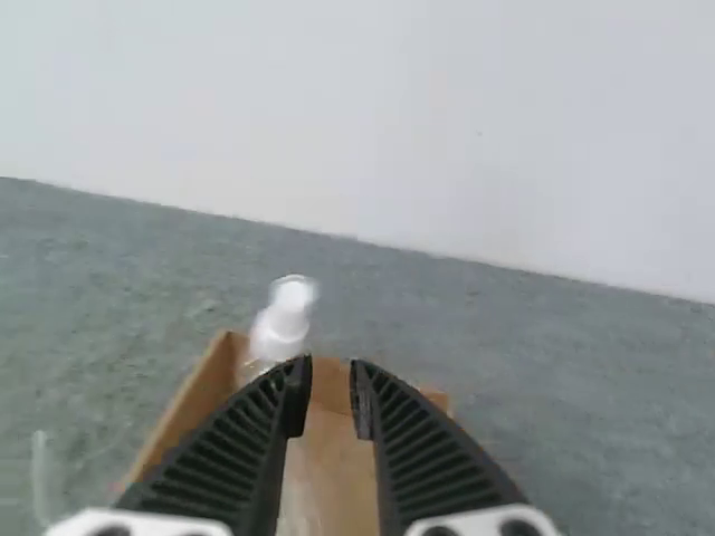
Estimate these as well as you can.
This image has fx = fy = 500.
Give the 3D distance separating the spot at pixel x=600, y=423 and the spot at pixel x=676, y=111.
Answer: around 29.1 centimetres
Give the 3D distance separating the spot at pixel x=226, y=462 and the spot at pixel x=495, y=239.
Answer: around 52.2 centimetres
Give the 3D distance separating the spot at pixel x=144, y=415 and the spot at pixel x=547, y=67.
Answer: around 43.9 centimetres
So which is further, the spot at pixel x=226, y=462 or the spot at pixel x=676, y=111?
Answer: the spot at pixel x=676, y=111
